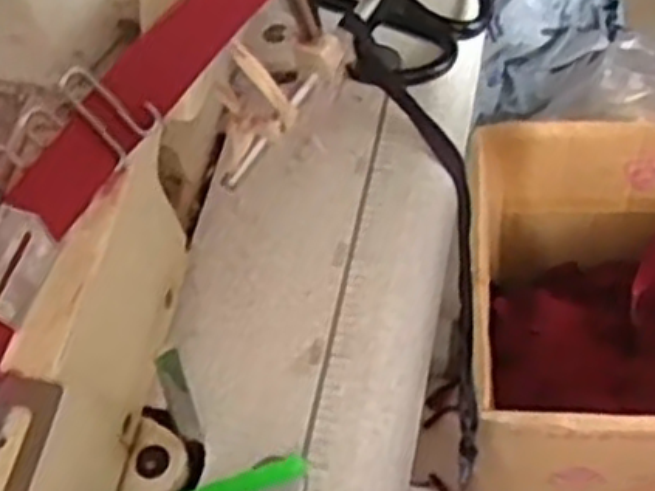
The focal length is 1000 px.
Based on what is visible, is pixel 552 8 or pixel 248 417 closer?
pixel 248 417

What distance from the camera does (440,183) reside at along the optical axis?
0.502 meters

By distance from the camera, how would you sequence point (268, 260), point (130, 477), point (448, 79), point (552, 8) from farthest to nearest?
point (552, 8) → point (448, 79) → point (268, 260) → point (130, 477)

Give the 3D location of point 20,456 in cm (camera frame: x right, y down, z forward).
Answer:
(-9.8, 6.8, 33.5)

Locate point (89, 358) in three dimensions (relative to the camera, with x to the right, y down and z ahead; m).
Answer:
(-0.084, 0.040, 0.367)

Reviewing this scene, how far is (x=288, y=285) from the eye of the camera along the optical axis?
47.3cm

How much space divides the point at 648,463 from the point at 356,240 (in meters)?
0.514

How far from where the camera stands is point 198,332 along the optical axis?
0.467 metres

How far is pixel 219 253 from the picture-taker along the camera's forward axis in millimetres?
479

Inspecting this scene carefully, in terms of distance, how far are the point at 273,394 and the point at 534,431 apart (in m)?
0.448

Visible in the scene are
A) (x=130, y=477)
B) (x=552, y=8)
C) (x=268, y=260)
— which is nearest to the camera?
(x=130, y=477)

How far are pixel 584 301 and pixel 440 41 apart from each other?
0.662 metres

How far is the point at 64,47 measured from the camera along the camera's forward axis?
0.388 metres

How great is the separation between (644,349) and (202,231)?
2.423 feet

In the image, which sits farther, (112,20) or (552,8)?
(552,8)

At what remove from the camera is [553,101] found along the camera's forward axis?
1279 millimetres

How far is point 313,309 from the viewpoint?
46.5cm

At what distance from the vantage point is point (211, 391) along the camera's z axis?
0.448 m

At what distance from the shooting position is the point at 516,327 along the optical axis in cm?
110.9

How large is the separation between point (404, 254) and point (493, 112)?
86.3cm

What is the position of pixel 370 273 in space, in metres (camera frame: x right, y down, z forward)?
(0.021, 0.013, 0.473)

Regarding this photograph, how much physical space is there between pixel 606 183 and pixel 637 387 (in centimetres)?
22.6

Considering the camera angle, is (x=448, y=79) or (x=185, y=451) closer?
(x=185, y=451)
